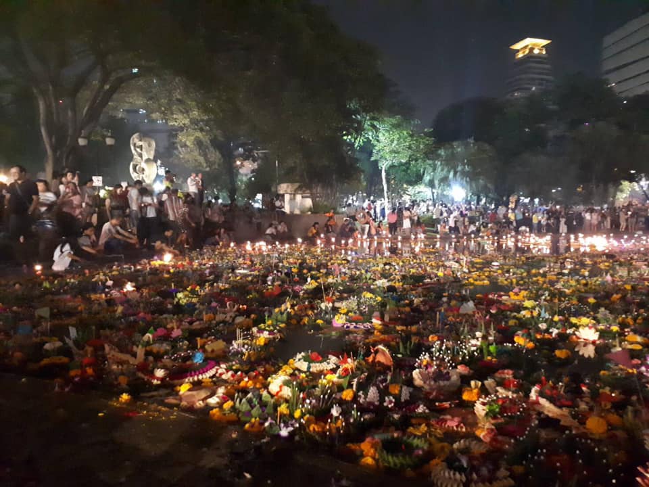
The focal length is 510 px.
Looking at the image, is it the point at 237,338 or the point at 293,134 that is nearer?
the point at 237,338

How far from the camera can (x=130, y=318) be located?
6.52m

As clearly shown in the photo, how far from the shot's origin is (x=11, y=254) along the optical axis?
10953 millimetres

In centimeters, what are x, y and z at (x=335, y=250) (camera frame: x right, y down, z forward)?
(36, 23, 1644)

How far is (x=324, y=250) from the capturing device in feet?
53.9

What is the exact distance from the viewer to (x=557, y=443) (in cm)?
332

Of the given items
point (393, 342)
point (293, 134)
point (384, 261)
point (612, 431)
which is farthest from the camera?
point (293, 134)

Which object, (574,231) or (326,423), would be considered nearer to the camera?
(326,423)

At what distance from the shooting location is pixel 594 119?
42.0 m

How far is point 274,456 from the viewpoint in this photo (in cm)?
324

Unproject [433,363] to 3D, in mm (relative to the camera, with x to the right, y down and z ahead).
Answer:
(1042, 1153, 4883)

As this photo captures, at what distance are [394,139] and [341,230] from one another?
19.8 m

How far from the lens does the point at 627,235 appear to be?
2561 cm

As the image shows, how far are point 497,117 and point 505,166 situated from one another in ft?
18.5

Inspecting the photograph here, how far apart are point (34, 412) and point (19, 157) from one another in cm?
2872

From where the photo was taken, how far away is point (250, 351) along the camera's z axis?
5.36 meters

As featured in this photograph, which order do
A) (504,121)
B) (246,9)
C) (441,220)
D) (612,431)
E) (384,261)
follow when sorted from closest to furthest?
(612,431)
(384,261)
(246,9)
(441,220)
(504,121)

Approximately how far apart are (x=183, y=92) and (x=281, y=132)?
4.47m

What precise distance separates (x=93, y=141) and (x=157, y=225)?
22.0m

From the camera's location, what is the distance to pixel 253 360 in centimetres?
517

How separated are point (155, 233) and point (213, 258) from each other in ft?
9.45

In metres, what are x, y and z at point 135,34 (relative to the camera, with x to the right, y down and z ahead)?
(-5.67, -6.28, 15.27)

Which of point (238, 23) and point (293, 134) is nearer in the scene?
point (238, 23)
